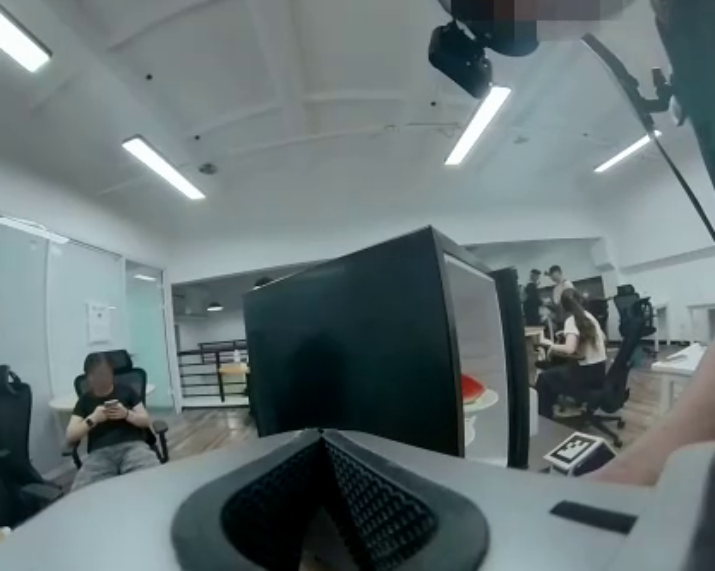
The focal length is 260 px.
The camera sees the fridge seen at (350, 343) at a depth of 0.3 metres.
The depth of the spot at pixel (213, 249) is 3.7 metres.
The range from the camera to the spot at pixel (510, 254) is 4.6 metres.
